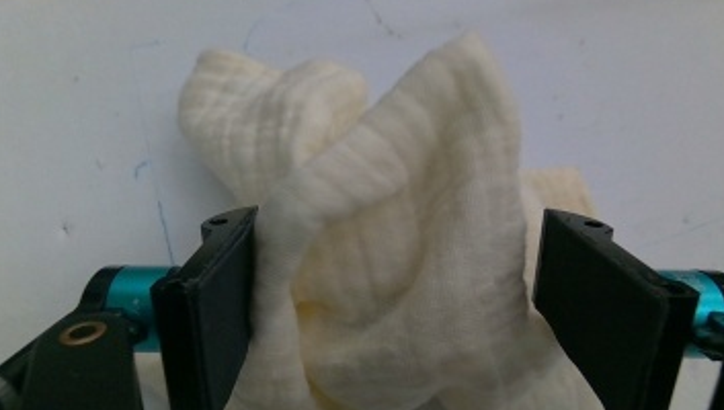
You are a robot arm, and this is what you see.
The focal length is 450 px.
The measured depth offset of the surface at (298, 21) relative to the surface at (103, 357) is 176 mm.
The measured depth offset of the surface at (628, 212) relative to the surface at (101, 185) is 29 mm.
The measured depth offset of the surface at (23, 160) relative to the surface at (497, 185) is 92 mm.
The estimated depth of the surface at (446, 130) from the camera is 82 mm.
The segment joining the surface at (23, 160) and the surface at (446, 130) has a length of 173 mm.
